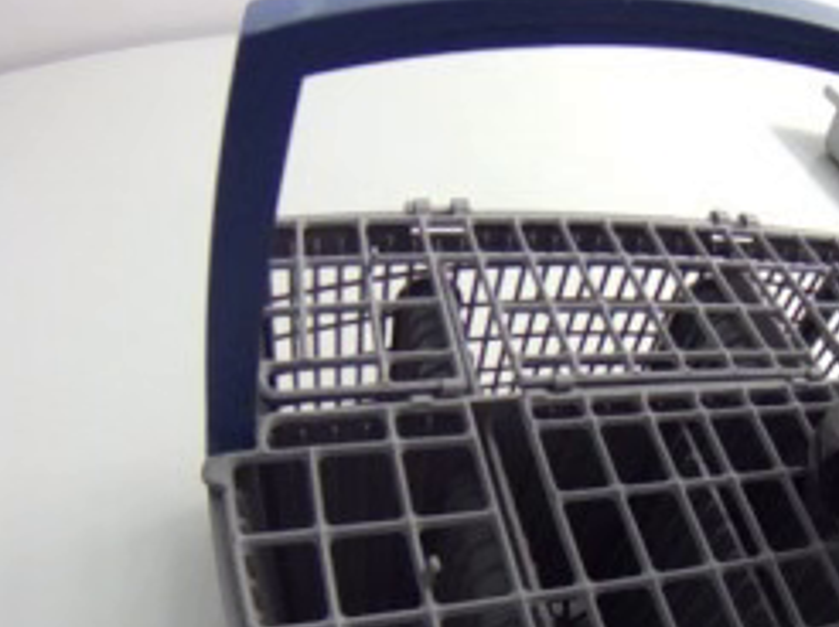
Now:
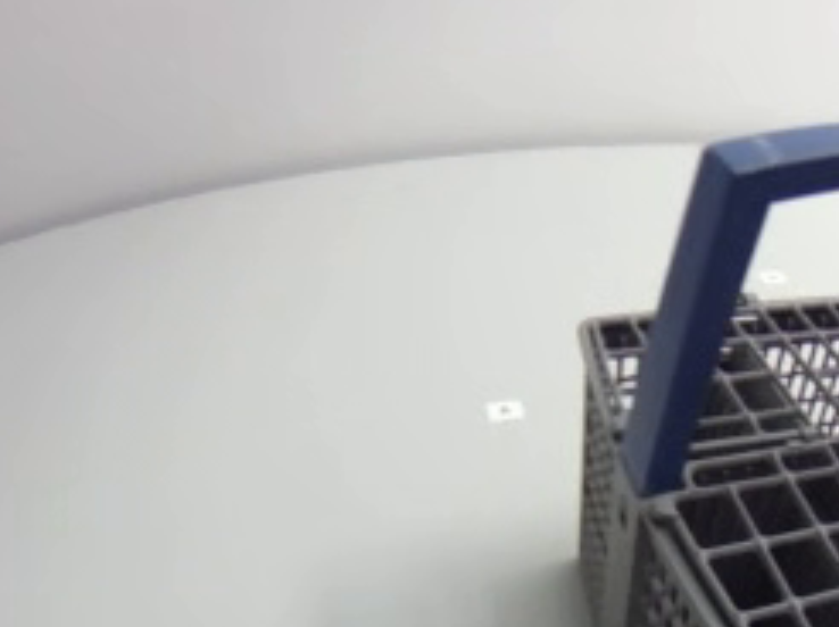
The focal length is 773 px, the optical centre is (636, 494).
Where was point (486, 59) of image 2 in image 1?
out of view
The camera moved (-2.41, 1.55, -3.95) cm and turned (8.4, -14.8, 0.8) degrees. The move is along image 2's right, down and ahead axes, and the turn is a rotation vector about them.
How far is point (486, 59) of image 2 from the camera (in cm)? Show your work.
Same point in image 1: out of view, so can't triangulate
Depth ≈ 59.8 cm
